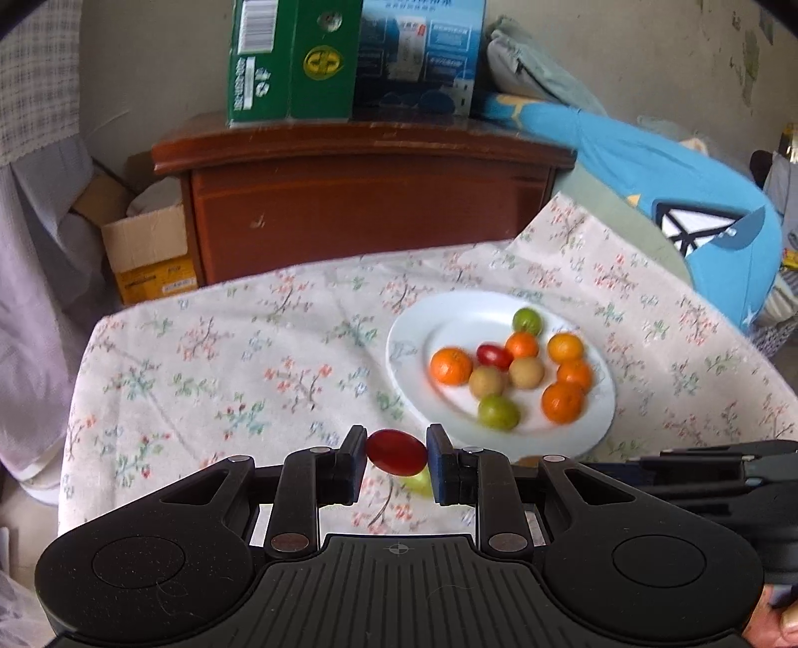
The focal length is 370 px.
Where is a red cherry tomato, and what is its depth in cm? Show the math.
Position in the image: (393, 448)
Opposite edges: (391, 474), (401, 431)
Size in the image = √((401 - 391)² + (474 - 431)²) = 44 px
True size ≈ 1.8 cm
Distance = focal length × true size / size in the image = 370 × 1.8 / 44 = 15.1 cm
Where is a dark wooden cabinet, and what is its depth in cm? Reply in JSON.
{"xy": [359, 199], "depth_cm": 36.5}
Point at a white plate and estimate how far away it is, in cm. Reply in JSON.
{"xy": [407, 343], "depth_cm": 31.0}
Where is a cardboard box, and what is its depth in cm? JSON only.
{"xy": [149, 254], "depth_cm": 40.3}
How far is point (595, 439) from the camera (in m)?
0.249
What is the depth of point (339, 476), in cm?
10.6
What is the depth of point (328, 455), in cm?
10.9
